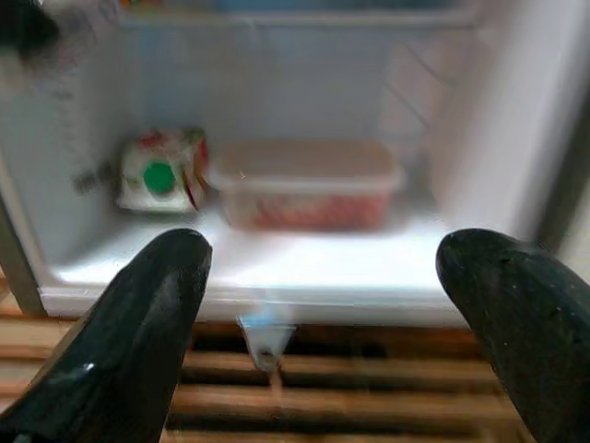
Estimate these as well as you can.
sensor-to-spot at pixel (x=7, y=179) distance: 26.1 cm.
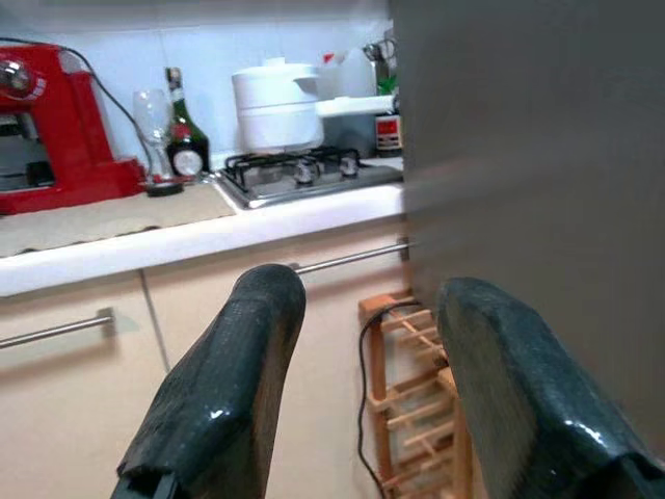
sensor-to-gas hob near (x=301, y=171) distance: 69.9 cm.
